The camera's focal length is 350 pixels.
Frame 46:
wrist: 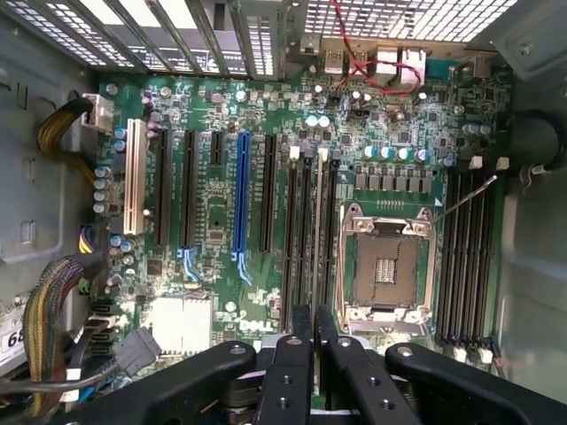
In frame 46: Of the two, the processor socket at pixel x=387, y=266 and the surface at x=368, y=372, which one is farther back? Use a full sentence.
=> Of the processor socket at pixel x=387, y=266 and the surface at x=368, y=372, the camera is farther from the processor socket at pixel x=387, y=266.
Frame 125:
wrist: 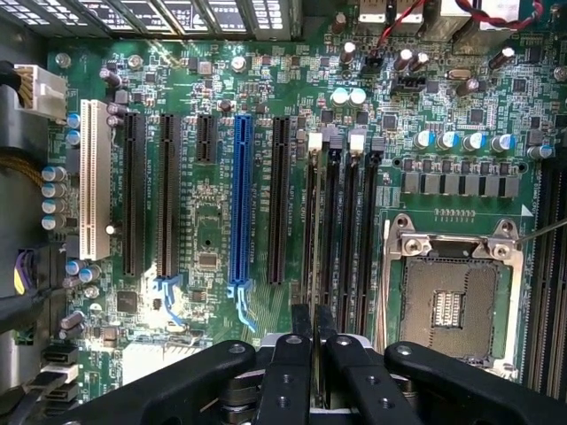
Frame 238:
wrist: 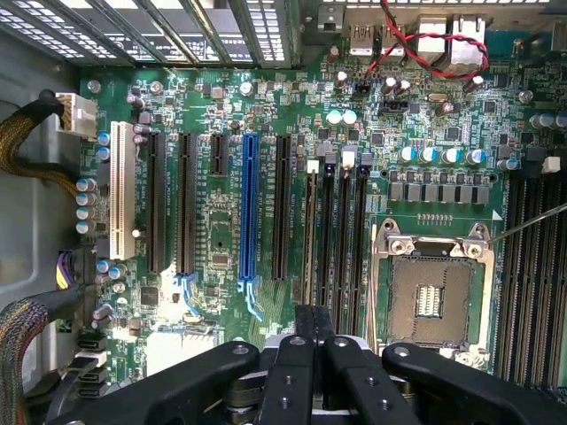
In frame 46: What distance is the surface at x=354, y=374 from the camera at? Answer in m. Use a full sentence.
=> From where the picture was taken, the surface at x=354, y=374 is about 0.089 m away.
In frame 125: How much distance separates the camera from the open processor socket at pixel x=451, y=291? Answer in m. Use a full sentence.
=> The open processor socket at pixel x=451, y=291 lies at roughly 0.189 m from the camera.
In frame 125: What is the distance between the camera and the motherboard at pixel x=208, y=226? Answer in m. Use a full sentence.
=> The range from the camera to the motherboard at pixel x=208, y=226 is 0.196 m.
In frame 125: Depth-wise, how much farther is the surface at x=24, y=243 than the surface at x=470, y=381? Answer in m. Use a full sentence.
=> How much farther the surface at x=24, y=243 is than the surface at x=470, y=381 from the camera: 0.105 m.
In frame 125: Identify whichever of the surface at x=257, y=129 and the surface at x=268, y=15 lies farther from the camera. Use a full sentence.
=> Of the surface at x=257, y=129 and the surface at x=268, y=15, the one sitting further away is the surface at x=257, y=129.
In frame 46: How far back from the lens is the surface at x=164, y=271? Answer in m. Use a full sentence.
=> The camera is separated from the surface at x=164, y=271 by 0.273 m.
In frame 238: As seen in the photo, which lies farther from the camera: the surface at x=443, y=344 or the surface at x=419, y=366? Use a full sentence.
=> Of the surface at x=443, y=344 and the surface at x=419, y=366, the more distant from the viewpoint is the surface at x=443, y=344.
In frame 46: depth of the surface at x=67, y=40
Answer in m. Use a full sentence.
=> The camera depth at the surface at x=67, y=40 is 0.212 m.
